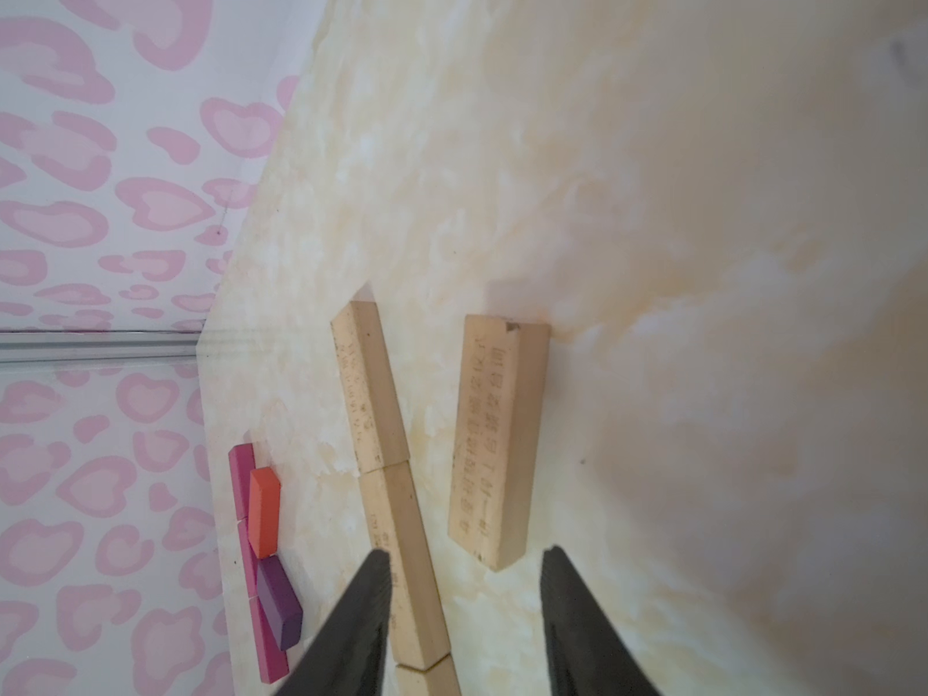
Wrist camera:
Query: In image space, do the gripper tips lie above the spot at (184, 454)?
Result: no
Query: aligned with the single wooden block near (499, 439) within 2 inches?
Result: yes
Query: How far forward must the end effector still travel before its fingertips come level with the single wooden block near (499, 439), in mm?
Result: 34 millimeters
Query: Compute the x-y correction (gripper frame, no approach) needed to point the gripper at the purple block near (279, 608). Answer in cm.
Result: 13.2 centimeters to the left, 19.8 centimeters down
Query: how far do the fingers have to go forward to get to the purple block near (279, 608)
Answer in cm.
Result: 11.2 centimeters
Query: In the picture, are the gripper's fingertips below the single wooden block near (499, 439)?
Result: yes
